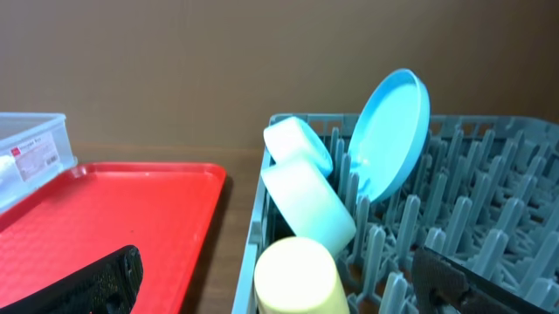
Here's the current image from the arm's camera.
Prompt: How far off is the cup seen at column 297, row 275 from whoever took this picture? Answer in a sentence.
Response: It's about 18.9 cm away.

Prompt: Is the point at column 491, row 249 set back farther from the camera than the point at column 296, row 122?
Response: No.

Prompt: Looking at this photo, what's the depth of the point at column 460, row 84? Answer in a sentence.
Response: The camera is 54.5 cm from the point at column 460, row 84.

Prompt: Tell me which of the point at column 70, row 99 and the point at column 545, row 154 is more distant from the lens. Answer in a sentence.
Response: That's the point at column 70, row 99.

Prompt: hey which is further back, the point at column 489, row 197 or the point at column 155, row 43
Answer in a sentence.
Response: The point at column 155, row 43 is the more distant one.

